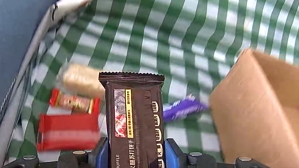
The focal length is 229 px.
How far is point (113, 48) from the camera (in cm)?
42.7
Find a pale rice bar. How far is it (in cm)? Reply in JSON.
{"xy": [80, 80], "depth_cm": 32.1}
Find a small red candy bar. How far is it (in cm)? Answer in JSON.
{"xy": [74, 101], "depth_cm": 30.8}
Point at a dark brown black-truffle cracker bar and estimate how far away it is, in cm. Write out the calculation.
Pixel: (135, 129)
Edge pixels: (109, 140), (163, 137)
Apparent span = √((163 − 109)² + (140 − 137)²) = 54 px
Actual span ≈ 3.1 cm
Depth = focal length × actual span ÷ apparent span = 229 × 3.1 ÷ 54 = 13.1 cm
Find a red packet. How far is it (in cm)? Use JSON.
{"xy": [68, 135], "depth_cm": 27.5}
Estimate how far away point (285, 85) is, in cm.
39.6
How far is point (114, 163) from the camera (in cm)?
12.1
